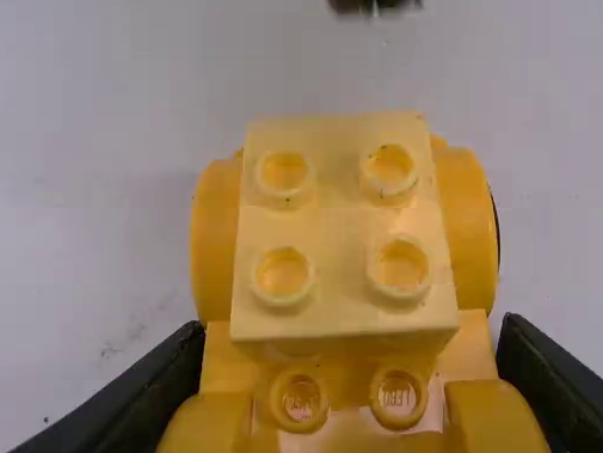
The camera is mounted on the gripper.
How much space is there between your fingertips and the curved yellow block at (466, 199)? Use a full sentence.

The gap between the jaw tips and the curved yellow block at (466, 199) is about 1.5 inches.

